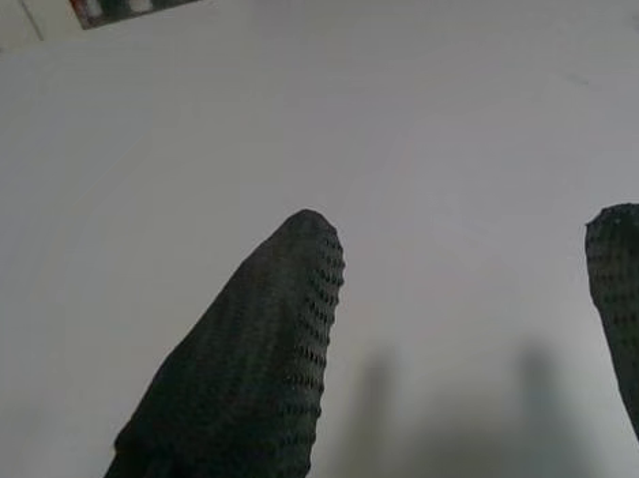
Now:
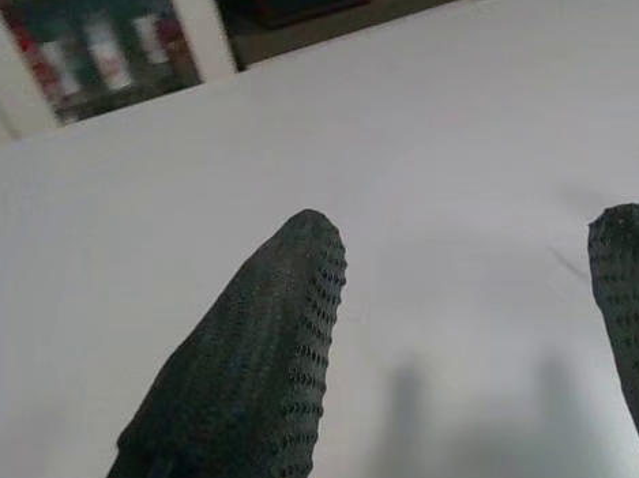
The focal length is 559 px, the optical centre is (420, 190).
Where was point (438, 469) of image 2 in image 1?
[503, 173]
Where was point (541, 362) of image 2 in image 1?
[564, 125]
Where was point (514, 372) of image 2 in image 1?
[546, 130]
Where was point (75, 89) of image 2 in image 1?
[100, 10]
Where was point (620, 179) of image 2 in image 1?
[612, 35]
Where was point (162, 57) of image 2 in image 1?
out of view
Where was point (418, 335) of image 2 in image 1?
[477, 117]
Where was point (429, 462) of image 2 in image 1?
[497, 171]
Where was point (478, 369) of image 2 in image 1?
[522, 131]
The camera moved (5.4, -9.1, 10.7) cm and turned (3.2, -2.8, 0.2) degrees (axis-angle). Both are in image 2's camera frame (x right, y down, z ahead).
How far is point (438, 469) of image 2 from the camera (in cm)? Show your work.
Match in image 1: (503, 173)
Lens distortion: small
With the camera's turn undone = (503, 173) rotated by (-3.2, 2.8, -0.2) degrees = (531, 204)
Shift in y = 204 - 469 = -265 px
Pixels from centre = 204 - 190 = 14 px
Depth = (focal length * move down - pixels from centre * move ahead) / shift = (559 * (-9.1) - 14 * 10.7) / (-265) = (-5086.9 - 149.8) / (-265) = -5236.7 / (-265) = 19.8 cm
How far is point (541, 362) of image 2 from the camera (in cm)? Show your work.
Match in image 1: (564, 125)
Lens distortion: small
With the camera's turn undone = (564, 125) rotated by (-3.2, 2.8, -0.2) degrees = (593, 155)
Shift in y = 155 - 362 = -207 px
Pixels from centre = 155 - 190 = -35 px
Depth = (focal length * move down - pixels from centre * move ahead) / shift = (559 * (-9.1) - (-35) * 10.7) / (-207) = (-5086.9 - (-374.5)) / (-207) = -4712.4 / (-207) = 22.8 cm
